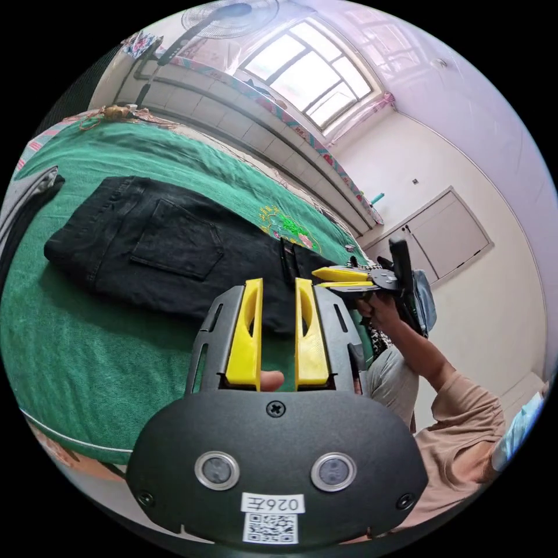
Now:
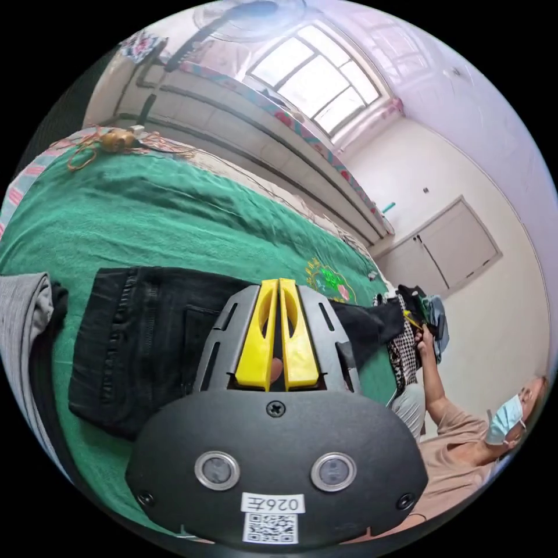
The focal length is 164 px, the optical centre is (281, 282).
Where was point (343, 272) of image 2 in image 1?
[309, 228]
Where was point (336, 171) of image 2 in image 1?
[319, 155]
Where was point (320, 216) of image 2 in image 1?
[295, 187]
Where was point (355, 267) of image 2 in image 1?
[327, 232]
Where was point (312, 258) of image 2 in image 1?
[271, 205]
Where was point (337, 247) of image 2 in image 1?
[307, 210]
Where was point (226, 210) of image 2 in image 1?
[191, 157]
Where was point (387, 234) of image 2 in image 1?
[376, 224]
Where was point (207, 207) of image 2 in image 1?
[176, 153]
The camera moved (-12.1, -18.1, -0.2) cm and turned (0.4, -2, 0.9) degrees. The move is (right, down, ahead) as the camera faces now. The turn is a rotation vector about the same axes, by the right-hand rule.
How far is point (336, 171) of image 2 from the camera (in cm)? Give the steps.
Match in image 1: (319, 155)
Lens distortion: too large to triangulate
Depth: about 124.9 cm
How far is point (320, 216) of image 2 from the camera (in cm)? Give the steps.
Match in image 1: (295, 187)
Lens distortion: too large to triangulate
Depth: about 89.3 cm
